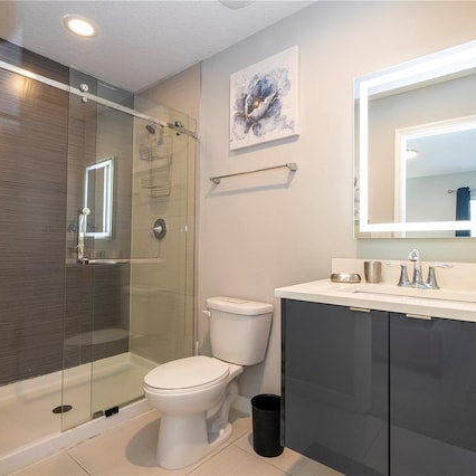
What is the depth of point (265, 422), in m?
1.608
